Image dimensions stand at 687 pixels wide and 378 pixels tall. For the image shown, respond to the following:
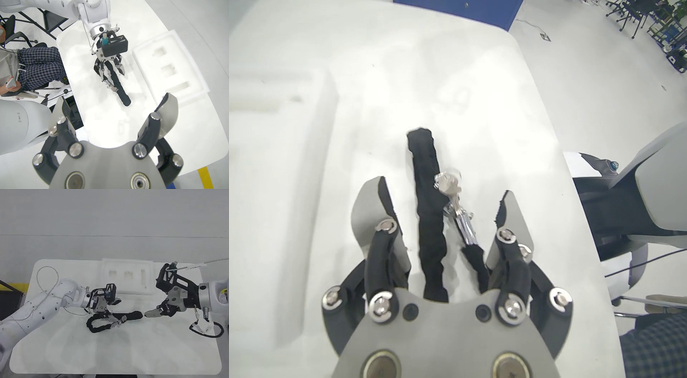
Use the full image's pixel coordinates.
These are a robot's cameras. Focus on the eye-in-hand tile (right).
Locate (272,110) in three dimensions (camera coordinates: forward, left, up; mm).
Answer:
(183, 204, 96)

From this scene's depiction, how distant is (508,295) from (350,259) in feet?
0.573

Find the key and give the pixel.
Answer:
[448, 183]

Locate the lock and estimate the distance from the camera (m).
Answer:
(427, 215), 0.203 m

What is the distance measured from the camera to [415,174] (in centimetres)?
22.5

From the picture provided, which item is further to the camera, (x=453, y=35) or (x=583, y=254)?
(x=453, y=35)

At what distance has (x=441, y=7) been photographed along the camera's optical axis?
769 mm

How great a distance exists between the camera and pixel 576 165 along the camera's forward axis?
2.245ft

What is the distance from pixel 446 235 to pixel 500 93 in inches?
11.77

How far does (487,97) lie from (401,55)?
0.179 metres

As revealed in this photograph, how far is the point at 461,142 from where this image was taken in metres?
0.268

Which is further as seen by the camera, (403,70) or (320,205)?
(403,70)

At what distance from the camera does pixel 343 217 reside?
0.626ft

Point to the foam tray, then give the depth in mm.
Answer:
[275, 143], 169 mm

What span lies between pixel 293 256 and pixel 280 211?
0.042 meters

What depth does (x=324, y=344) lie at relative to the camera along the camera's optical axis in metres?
0.146

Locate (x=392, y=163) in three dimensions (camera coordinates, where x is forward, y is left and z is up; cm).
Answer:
(22.8, 7.4, 3.8)

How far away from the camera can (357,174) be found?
21.2cm

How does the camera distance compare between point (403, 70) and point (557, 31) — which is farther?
point (557, 31)

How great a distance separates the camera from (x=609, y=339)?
21.0cm
